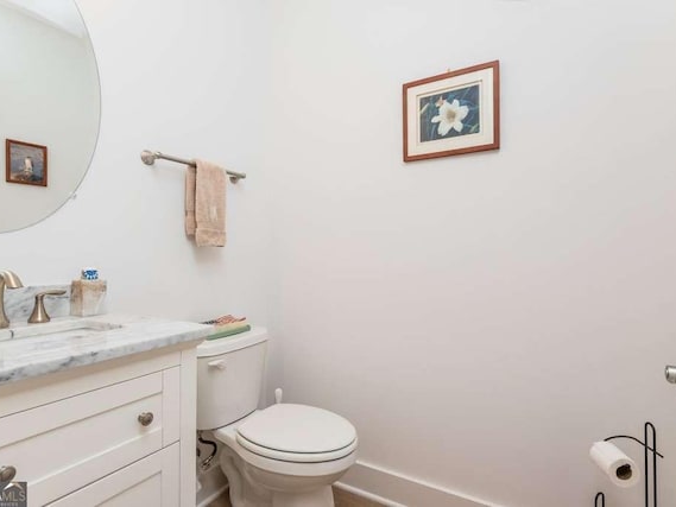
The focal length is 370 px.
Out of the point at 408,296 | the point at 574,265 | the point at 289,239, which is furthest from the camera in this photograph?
the point at 289,239

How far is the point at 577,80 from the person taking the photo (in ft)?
4.20

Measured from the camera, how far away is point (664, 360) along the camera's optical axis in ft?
3.82

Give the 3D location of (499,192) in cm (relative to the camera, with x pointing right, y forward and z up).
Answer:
(61, 141, 23)

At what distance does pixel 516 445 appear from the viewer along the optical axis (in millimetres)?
1373

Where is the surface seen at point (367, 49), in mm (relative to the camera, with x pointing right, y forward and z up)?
(135, 1687, 937)

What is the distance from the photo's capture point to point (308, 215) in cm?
186

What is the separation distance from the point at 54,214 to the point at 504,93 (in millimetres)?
1609

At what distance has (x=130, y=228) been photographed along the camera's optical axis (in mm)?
1324

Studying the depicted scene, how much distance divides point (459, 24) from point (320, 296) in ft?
4.31

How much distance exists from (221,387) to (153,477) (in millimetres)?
471

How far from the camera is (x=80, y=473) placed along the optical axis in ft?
2.48

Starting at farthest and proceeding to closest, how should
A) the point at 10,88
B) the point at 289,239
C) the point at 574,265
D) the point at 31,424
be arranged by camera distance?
1. the point at 289,239
2. the point at 574,265
3. the point at 10,88
4. the point at 31,424

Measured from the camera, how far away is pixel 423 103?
1.55 metres

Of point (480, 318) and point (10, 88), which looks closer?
point (10, 88)

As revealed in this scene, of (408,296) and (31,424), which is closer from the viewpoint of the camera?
(31,424)

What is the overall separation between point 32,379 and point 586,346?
5.05ft

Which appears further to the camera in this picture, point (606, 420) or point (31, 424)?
point (606, 420)

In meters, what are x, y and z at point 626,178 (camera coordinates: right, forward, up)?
(0.94, 1.22, 0.24)

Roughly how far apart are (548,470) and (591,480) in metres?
0.12

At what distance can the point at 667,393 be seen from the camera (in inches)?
45.7

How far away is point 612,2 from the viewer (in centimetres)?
123

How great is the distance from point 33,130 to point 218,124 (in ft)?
2.35
